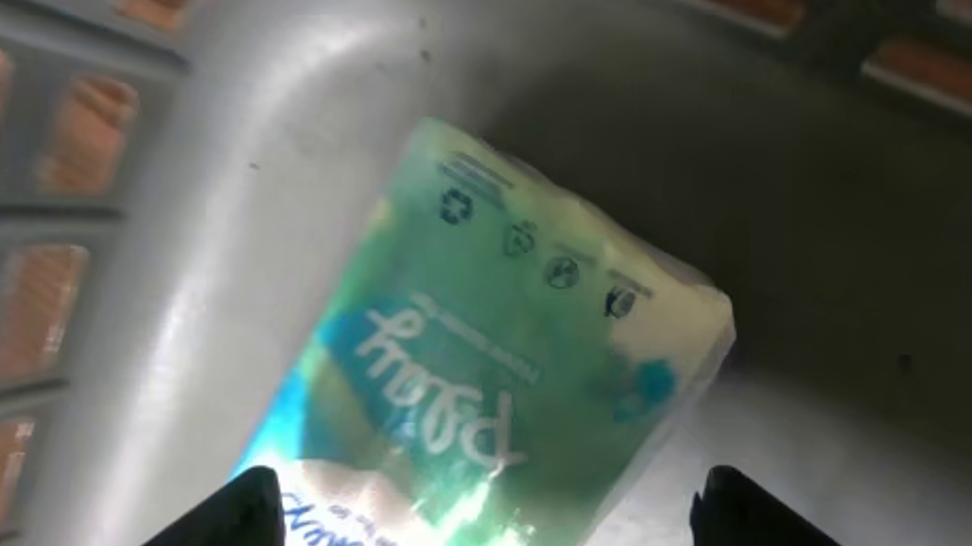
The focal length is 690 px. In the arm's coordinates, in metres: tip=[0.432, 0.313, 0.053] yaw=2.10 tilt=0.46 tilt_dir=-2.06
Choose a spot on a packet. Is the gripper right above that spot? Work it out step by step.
Packet: at (516, 343)
Where the gripper would land: (477, 506)
Error right in the picture ≈ 0.006 m
Error up in the picture ≈ 0.023 m
Picture right, in the arm's axes = (cos(yaw), sin(yaw)) = (cos(2.10), sin(2.10)) = (-0.505, 0.863)
Picture up, in the arm's axes = (-sin(yaw), cos(yaw)) = (-0.863, -0.505)
Move = error right × picture right + error up × picture up = 0.006 × (-0.505, 0.863) + 0.023 × (-0.863, -0.505) = (-0.023, -0.006) m
New position = tip + move = (0.432, 0.313) + (-0.023, -0.006) = (0.409, 0.307) m
Length of the move = √((-0.023)² + (-0.006)²) = 0.024 m
Lined up (within 0.02 m)? 0.024 ≥ 0.02, so no
